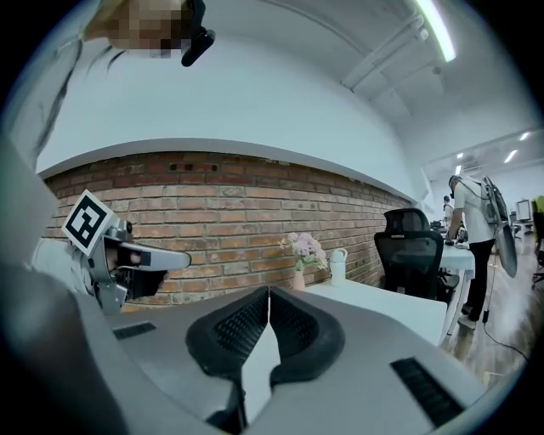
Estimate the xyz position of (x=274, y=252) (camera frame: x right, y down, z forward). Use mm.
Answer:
(17, 153, 601)

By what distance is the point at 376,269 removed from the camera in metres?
0.923

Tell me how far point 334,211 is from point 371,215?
498 millimetres

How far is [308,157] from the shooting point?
0.591 m

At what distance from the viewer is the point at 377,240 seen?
0.778 meters

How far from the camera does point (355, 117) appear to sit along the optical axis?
0.858m

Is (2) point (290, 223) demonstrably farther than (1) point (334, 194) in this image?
No

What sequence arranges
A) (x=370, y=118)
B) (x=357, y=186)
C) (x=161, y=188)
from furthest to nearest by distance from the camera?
(x=370, y=118) → (x=357, y=186) → (x=161, y=188)

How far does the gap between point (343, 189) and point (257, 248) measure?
2.379 ft

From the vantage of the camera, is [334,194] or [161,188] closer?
[161,188]

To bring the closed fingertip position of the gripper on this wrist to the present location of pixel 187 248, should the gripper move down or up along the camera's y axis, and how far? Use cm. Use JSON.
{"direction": "down", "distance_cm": 6.2}

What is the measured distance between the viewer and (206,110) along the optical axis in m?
0.412

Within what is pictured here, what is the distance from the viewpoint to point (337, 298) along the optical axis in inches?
18.45

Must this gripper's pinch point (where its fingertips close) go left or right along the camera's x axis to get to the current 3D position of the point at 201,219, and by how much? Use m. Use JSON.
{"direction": "left", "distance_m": 0.285}

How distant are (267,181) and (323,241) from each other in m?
0.464

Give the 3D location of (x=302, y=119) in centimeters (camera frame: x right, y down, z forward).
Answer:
(17.0, -56.0, 59.0)

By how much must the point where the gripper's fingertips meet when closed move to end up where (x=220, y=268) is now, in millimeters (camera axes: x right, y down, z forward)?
(-209, 149, 401)

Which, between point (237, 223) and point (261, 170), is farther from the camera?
point (261, 170)

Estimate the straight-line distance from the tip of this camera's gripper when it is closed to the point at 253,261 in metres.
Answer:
0.478

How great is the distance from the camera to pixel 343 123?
0.748m

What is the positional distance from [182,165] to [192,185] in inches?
4.51

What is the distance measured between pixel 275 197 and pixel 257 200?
99 mm

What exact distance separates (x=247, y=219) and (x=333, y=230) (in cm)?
53.0

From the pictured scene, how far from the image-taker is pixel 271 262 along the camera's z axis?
59.0 centimetres

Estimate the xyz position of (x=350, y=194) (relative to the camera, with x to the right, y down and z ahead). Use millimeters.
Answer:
(589, -198, 855)

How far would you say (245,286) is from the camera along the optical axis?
1.751 ft

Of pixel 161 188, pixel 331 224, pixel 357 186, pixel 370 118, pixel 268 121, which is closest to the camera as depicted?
pixel 161 188
